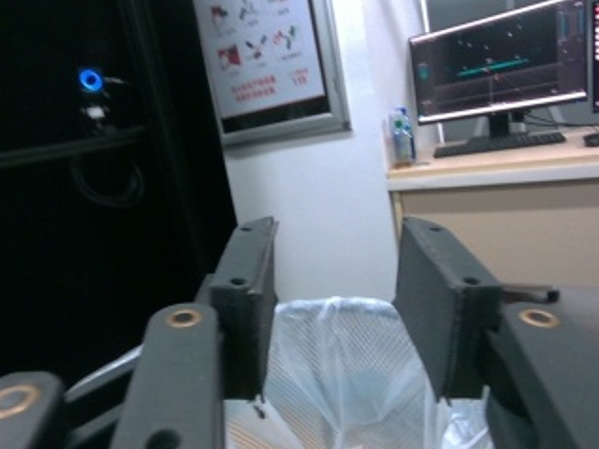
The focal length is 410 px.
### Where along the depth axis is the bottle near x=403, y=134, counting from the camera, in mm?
1458 millimeters

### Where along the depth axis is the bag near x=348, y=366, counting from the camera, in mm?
280 millimeters

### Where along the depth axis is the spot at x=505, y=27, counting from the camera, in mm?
1460 millimeters

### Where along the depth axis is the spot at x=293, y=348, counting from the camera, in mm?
287 millimeters

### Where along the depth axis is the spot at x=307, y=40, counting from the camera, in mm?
1405 millimeters

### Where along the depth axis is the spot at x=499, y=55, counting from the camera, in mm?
1496 millimeters

